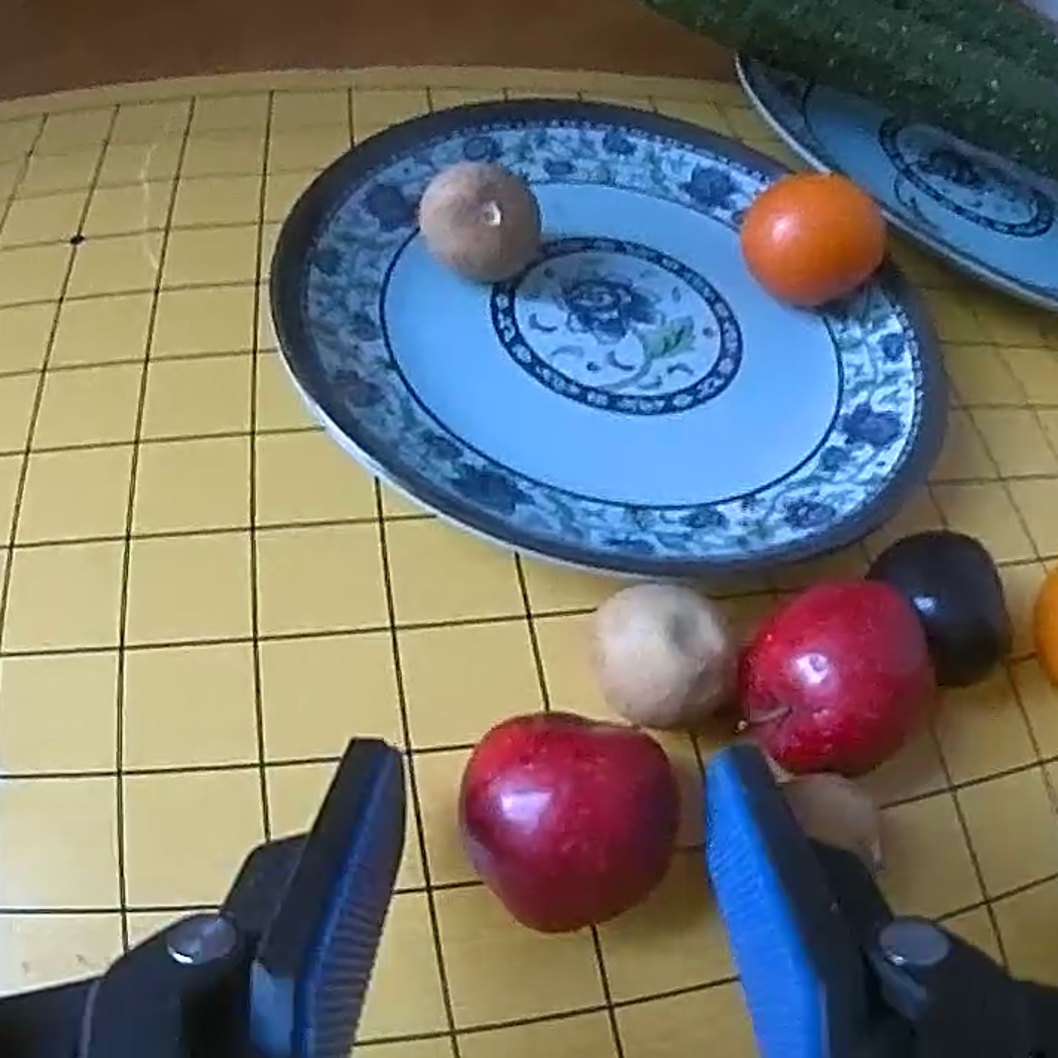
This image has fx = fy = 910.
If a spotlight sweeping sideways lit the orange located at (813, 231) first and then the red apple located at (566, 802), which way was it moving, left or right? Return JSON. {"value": "left"}
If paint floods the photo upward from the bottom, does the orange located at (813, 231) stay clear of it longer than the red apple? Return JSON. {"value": "yes"}
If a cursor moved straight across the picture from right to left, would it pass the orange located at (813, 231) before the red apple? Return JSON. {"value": "yes"}
